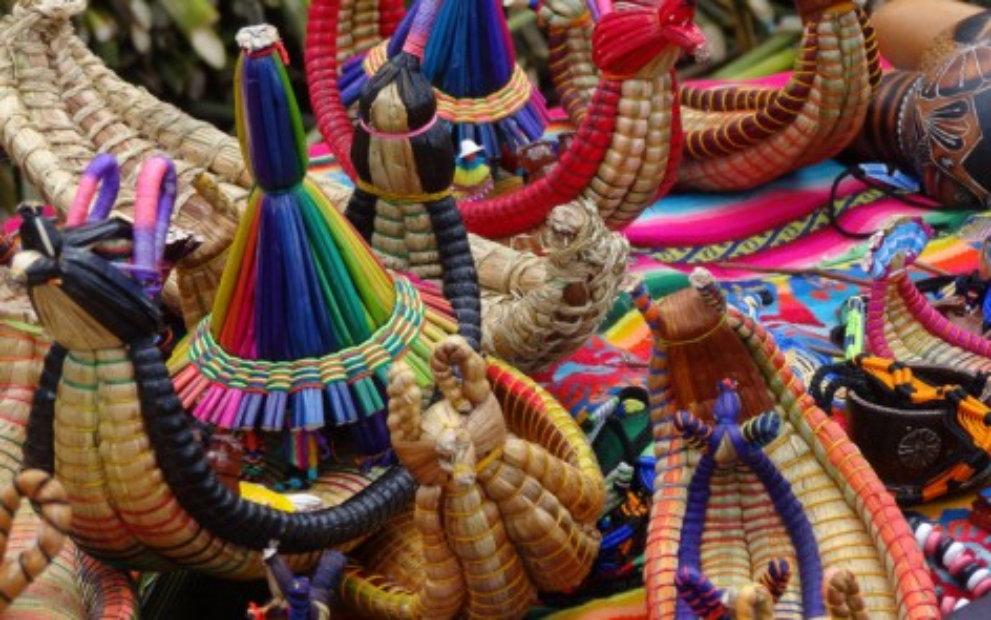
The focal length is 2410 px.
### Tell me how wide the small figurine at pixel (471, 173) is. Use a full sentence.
The width across the small figurine at pixel (471, 173) works out to 1.5 cm.

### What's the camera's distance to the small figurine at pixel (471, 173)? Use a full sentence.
The small figurine at pixel (471, 173) lies at roughly 102.1 cm from the camera.

